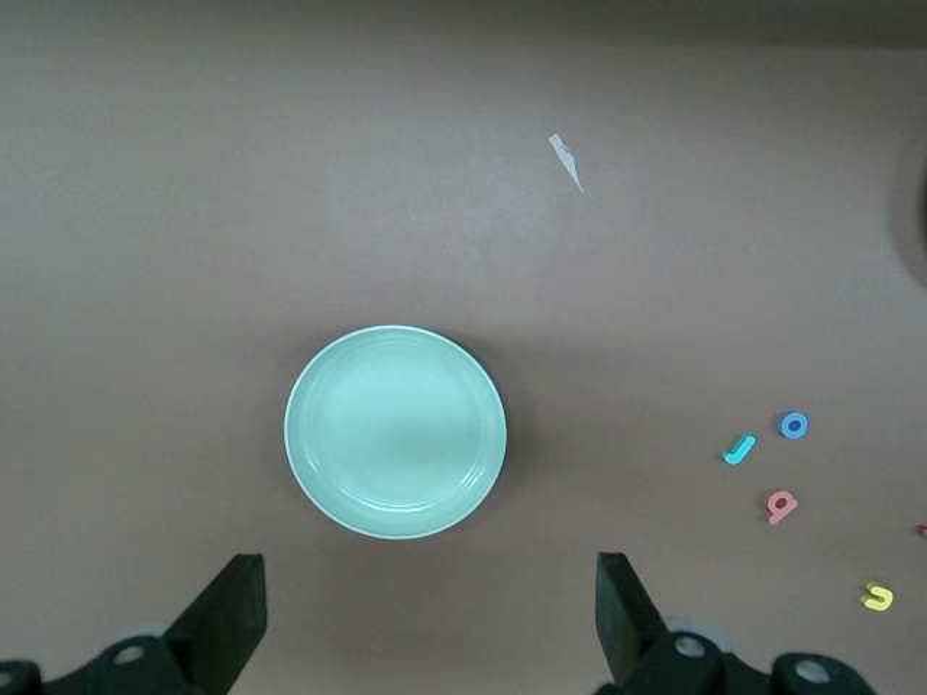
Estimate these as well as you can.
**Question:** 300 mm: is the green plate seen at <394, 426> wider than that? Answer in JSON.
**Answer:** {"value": false}

